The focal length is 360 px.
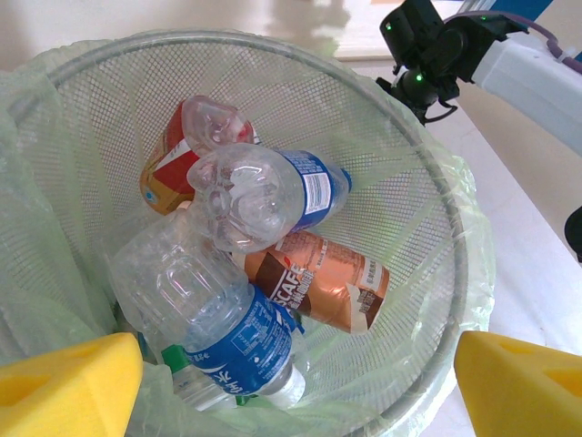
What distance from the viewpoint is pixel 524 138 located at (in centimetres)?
75.9

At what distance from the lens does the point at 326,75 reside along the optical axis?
268 mm

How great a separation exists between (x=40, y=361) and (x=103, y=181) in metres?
0.21

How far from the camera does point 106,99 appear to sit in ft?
0.75

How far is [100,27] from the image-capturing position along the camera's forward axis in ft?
1.72

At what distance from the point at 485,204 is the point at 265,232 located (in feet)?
1.96

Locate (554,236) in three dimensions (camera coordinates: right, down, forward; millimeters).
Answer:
(502, 35, 676)

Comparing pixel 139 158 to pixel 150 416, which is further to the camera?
pixel 139 158

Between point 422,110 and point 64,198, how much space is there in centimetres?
47.1

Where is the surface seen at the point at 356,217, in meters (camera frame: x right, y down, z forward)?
(0.057, -0.001, 0.317)

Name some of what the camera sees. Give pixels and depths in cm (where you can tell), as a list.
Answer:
- blue label (315, 188): 22.6 cm
- brown-labelled bottle (332, 287): 24.6 cm
- bigger clear blue-labelled bottle (214, 322)
- red-labelled bottle (168, 167): 25.1 cm

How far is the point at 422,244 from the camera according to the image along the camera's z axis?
0.24 meters

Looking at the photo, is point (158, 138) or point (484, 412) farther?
point (158, 138)

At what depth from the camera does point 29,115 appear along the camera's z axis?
18.1 cm

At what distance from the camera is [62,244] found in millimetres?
202

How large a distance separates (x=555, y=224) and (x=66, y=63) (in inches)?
34.37

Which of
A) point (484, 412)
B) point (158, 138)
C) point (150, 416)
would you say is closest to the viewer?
point (484, 412)

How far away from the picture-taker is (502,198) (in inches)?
27.08
